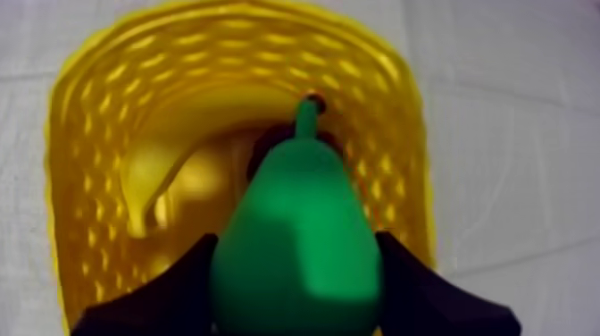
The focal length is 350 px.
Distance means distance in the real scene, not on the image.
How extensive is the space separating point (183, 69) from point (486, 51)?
11.28 inches

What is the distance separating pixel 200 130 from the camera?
0.198 m

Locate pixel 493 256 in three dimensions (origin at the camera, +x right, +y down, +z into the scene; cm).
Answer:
(17.4, 8.3, 28.9)

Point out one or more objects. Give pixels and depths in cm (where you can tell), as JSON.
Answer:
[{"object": "green pear", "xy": [299, 238]}, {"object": "yellow basket", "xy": [98, 179], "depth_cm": 15.6}]

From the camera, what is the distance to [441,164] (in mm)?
280

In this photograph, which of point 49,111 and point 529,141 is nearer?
point 49,111

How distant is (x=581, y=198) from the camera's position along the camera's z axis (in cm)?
33.4

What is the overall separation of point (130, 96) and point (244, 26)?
0.073 meters

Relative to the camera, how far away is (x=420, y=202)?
17.5cm

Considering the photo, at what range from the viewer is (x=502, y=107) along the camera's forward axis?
0.999ft

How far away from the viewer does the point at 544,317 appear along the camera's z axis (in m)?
0.307

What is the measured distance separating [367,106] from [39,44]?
26.3 cm

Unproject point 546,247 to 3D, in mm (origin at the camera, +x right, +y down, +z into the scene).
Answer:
(261, 87, 311)

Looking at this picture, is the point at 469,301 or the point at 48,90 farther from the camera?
the point at 48,90

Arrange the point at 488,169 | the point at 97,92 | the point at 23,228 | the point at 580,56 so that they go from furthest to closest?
the point at 580,56
the point at 488,169
the point at 23,228
the point at 97,92

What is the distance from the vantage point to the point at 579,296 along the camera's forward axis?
12.90 inches

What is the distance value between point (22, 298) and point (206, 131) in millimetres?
205

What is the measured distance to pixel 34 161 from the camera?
20.2 cm
